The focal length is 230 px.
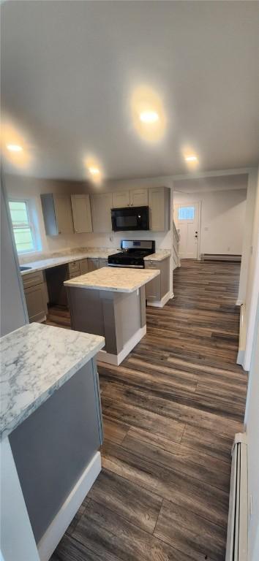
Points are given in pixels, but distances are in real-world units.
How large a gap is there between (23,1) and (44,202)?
4.05m

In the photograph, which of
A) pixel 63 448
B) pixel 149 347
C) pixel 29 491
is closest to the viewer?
pixel 29 491

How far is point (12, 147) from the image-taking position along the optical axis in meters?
2.41

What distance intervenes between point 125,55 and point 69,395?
1.64 m

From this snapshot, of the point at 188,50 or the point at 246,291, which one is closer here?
the point at 188,50

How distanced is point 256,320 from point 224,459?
1.02 m

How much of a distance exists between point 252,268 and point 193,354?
125 cm

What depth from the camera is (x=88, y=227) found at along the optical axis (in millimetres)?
5055

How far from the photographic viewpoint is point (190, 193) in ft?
25.5

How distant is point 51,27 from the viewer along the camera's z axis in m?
0.88

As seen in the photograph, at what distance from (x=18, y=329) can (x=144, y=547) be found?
1343 mm

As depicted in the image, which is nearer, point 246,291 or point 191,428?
point 191,428

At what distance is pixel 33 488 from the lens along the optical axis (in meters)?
1.00

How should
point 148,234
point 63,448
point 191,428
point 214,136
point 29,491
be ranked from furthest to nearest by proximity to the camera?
point 148,234, point 214,136, point 191,428, point 63,448, point 29,491

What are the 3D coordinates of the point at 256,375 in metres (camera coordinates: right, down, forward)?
(0.70, 0.52, 1.28)

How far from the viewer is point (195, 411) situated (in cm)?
203

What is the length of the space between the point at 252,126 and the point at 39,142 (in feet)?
6.40

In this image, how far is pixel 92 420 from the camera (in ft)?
4.60

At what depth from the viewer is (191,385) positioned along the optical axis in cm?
234

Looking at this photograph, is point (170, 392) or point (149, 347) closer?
point (170, 392)

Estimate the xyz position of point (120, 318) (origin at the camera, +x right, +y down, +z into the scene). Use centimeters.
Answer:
(-10, 43, 264)

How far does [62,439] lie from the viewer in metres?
1.17

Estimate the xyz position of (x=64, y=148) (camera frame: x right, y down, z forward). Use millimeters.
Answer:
(-706, -1423, 2490)
